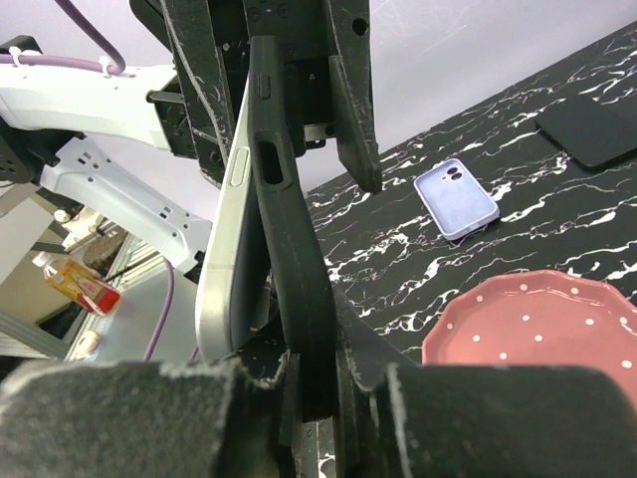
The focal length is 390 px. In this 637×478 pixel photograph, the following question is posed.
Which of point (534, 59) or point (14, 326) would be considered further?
point (14, 326)

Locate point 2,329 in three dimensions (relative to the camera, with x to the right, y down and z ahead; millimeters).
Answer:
(-1605, 431, 1933)

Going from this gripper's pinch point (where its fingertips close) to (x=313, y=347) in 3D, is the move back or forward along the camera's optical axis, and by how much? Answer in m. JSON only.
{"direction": "back", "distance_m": 0.064}

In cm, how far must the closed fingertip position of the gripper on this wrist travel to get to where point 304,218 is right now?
6.2

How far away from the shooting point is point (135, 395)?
3.2 centimetres

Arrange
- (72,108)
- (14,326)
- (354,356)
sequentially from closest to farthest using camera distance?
1. (354,356)
2. (72,108)
3. (14,326)

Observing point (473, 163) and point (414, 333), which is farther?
point (473, 163)

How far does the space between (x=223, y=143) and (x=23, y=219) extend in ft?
8.820

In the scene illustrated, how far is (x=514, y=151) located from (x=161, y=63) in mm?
583

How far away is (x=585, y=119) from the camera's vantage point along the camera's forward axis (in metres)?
0.512

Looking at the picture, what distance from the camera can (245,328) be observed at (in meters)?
0.091

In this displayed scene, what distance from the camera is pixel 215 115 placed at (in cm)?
16.1

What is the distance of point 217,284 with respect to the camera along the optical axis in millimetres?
85

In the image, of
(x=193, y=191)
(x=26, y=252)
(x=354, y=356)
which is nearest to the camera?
(x=354, y=356)

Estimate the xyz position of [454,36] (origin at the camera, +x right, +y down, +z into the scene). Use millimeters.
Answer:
(220, -345, 645)

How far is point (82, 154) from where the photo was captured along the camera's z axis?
430 millimetres

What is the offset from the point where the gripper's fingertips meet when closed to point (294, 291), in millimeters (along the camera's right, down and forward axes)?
(-4, -9, -65)

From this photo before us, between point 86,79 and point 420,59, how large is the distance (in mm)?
529

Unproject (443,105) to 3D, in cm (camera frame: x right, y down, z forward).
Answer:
(22.1, -25.2, 70.8)

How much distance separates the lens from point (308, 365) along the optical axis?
0.087 metres

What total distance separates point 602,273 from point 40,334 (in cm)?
255.9

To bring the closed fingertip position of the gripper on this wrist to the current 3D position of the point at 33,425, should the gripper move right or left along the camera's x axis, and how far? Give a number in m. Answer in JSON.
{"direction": "left", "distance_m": 0.021}

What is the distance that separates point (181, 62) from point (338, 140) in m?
0.080

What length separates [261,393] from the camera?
46 mm

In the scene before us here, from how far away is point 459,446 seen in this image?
30mm

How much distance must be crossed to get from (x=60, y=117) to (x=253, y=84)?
324 millimetres
